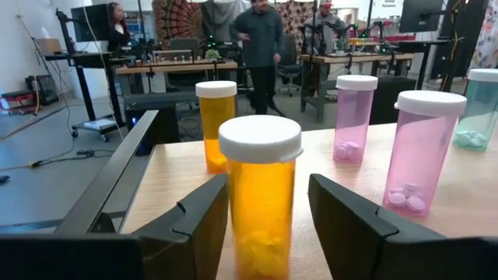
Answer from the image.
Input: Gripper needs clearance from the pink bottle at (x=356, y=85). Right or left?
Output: left
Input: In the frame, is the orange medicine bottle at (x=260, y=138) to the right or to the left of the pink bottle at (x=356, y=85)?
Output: left
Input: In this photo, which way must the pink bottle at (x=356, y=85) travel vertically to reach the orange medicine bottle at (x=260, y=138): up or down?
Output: down
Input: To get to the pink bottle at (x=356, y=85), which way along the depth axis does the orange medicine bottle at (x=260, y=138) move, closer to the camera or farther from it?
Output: farther
